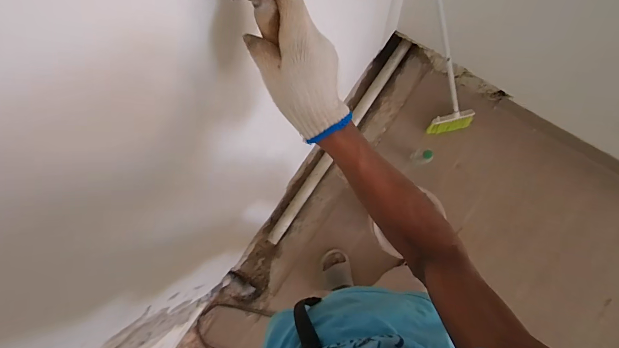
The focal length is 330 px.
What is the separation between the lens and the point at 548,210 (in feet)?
4.00

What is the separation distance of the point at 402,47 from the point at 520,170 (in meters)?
0.67

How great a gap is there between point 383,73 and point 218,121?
1004mm

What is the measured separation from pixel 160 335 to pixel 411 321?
0.73 meters

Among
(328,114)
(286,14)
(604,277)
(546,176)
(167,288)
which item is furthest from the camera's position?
(546,176)

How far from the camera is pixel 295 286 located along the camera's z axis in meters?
1.27

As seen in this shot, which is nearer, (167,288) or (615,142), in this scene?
(167,288)

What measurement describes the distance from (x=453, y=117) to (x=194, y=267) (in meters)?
1.00

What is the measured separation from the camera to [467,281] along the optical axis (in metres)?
0.34

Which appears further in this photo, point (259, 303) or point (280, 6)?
point (259, 303)

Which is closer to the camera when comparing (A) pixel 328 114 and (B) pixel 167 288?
(A) pixel 328 114

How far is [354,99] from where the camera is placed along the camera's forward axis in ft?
4.33

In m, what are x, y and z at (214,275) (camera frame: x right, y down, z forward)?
(-0.298, 0.319, 1.028)

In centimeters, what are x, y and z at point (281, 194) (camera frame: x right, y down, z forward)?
(-10.0, 7.4, 116.0)

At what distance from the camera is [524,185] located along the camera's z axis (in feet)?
4.19

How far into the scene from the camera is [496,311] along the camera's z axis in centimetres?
31.2

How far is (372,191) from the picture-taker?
1.292ft

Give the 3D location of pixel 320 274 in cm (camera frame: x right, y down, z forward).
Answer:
(4.1, 38.3, 124.9)

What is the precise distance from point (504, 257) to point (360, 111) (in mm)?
845

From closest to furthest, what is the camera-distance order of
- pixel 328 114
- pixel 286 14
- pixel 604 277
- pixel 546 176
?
pixel 286 14, pixel 328 114, pixel 604 277, pixel 546 176

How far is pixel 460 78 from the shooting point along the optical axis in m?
1.22

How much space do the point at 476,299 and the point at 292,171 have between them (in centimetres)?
83.5

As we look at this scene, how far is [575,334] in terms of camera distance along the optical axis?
108.6 centimetres
